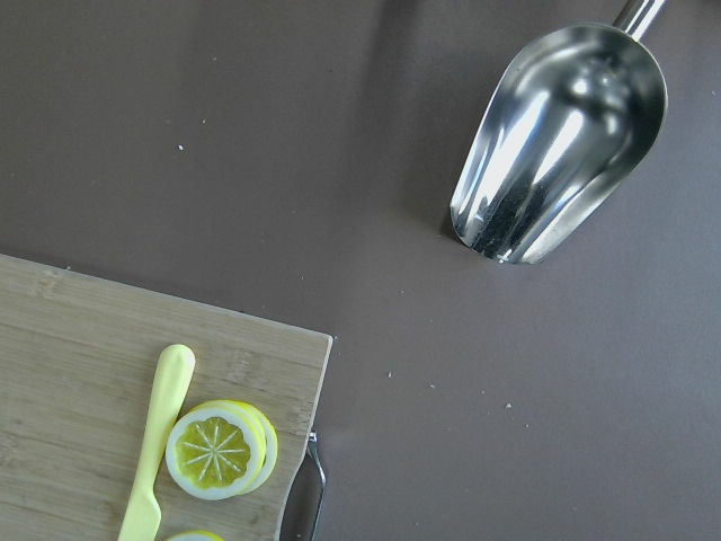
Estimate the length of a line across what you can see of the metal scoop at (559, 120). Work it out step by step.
Actual size ≈ 9.4 cm
Edge pixels: (497, 89), (639, 160)
Size in pixels = √((639 - 497)² + (160 - 89)²) = 159 px
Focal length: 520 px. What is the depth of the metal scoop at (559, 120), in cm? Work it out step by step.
Distance from the camera = focal length × actual size / size in pixels = 520 × 9.4 / 159 = 30.7 cm
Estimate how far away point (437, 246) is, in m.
0.344
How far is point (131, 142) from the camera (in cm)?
34.9
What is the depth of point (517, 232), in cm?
32.5
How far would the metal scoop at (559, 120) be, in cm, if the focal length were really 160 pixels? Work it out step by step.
Distance from the camera = focal length × actual size / size in pixels = 160 × 9.4 / 159 = 9.5 cm
